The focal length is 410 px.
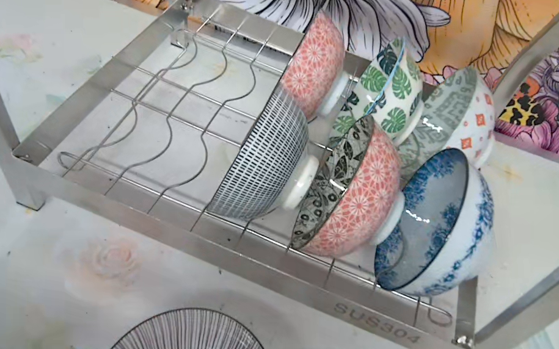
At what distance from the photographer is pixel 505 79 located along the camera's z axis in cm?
40.9

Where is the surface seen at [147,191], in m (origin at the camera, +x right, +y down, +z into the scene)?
(-0.124, 0.016, 0.398)

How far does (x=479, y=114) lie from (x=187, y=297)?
28.6 centimetres

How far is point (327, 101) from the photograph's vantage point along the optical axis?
1.299 feet

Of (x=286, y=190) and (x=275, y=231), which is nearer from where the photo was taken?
(x=286, y=190)

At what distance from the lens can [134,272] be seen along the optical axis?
0.349 m

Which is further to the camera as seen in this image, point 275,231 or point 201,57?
point 201,57

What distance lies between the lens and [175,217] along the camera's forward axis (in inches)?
15.22

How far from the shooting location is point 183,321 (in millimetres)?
278

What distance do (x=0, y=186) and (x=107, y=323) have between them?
0.163 m

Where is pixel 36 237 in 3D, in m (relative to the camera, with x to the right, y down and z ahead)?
(-0.202, 0.050, 0.357)

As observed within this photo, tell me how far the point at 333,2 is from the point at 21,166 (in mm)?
389

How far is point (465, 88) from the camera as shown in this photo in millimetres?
376

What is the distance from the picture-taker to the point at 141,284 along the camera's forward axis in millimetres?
344

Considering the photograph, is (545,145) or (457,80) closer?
(457,80)

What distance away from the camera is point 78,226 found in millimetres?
368

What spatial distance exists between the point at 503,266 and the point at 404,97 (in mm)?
202

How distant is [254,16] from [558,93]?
39.6 cm

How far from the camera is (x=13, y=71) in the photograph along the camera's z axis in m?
0.474

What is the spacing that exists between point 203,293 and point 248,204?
0.303 feet

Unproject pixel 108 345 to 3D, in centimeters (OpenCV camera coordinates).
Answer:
(-12.6, 11.9, 31.1)

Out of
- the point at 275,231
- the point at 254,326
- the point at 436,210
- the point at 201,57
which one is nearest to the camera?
the point at 254,326

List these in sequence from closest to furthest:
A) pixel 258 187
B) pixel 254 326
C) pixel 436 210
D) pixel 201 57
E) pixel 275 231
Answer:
pixel 258 187, pixel 254 326, pixel 436 210, pixel 275 231, pixel 201 57
